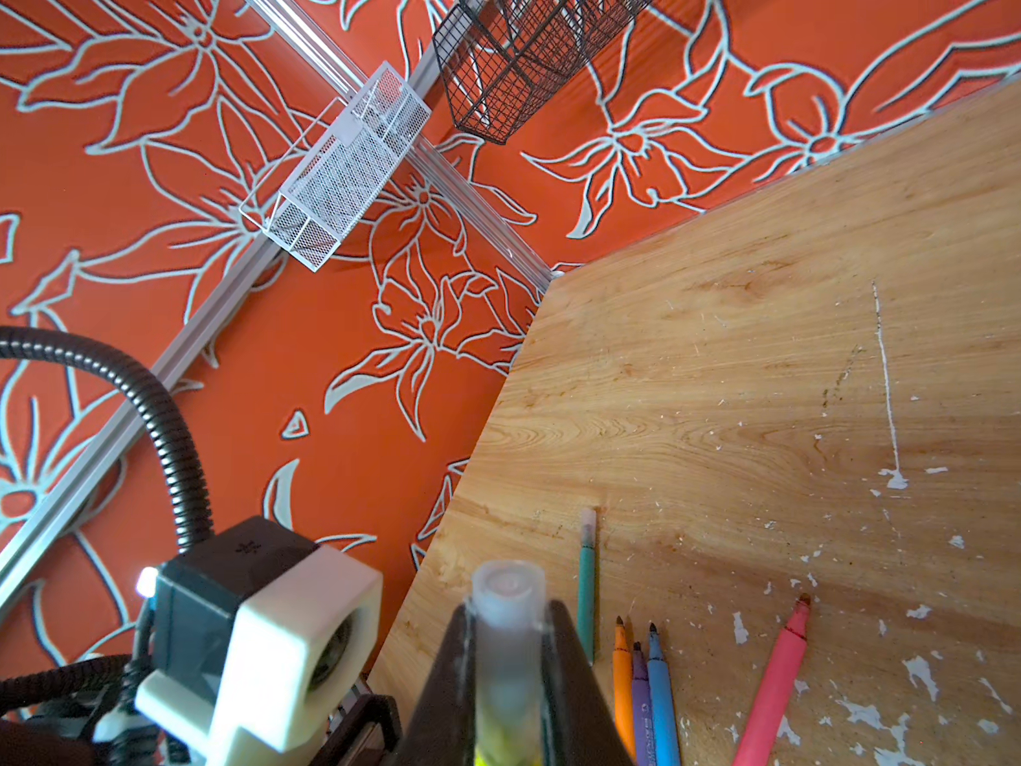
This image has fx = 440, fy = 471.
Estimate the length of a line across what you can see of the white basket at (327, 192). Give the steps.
Actual span ~ 28.8 cm
Edges: (275, 241), (420, 97)
Apparent span = sqrt((420 - 275)**2 + (241 - 97)**2) = 204 px
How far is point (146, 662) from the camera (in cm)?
11.8
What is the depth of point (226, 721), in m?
0.099
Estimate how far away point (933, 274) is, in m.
0.340
